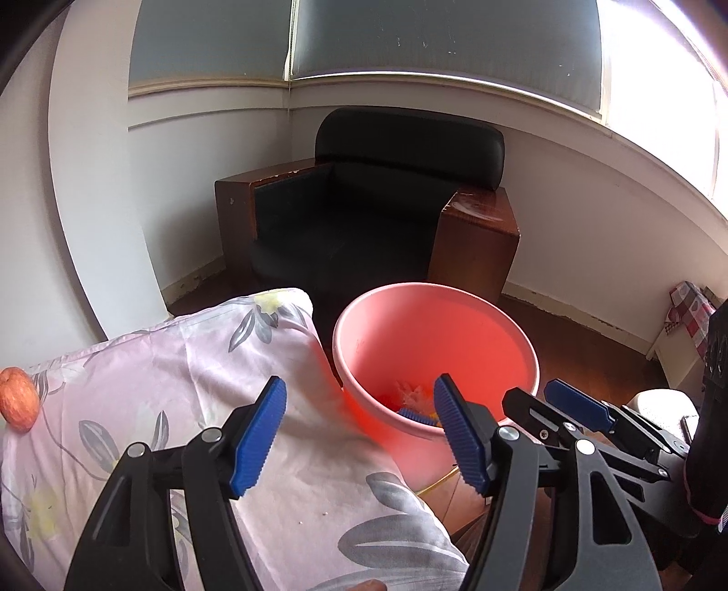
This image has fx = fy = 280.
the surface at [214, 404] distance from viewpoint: 23.9 centimetres
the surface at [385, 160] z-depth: 102.2 centimetres
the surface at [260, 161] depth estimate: 130.4 centimetres
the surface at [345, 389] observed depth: 25.4 centimetres
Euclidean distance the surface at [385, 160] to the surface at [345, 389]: 102.8 centimetres
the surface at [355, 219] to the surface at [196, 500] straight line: 104.1 centimetres
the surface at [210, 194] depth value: 112.1 centimetres
